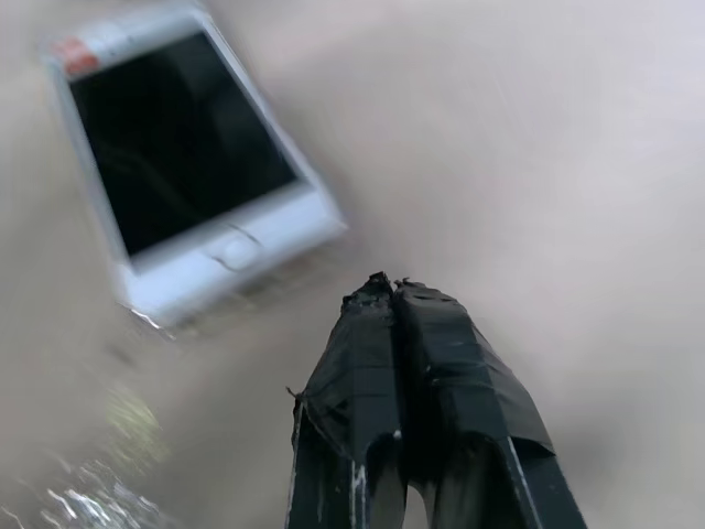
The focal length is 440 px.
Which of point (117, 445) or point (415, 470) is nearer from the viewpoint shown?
point (415, 470)

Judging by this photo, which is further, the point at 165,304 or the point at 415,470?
the point at 165,304

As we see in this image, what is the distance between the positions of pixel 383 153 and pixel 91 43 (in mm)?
114

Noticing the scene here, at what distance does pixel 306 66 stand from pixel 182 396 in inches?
4.69

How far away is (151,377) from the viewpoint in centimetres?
10.9

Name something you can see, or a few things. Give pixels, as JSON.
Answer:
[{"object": "phone", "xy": [181, 166]}]

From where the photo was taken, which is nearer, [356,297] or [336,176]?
[356,297]

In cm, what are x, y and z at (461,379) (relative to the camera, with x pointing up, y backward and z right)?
(-1.6, -6.1, 1.6)

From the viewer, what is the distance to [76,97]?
0.473 feet

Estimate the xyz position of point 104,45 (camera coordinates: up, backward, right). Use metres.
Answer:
(0.079, -0.155, -0.087)

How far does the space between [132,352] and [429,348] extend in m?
0.083

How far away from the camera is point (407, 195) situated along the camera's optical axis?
0.133 m

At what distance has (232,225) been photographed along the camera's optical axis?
118 mm

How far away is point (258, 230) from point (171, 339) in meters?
0.036

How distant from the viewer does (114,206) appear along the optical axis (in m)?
0.122

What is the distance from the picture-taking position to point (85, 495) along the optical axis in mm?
100

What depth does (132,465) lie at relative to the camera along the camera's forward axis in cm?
10.2

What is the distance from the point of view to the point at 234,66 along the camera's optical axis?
150 millimetres
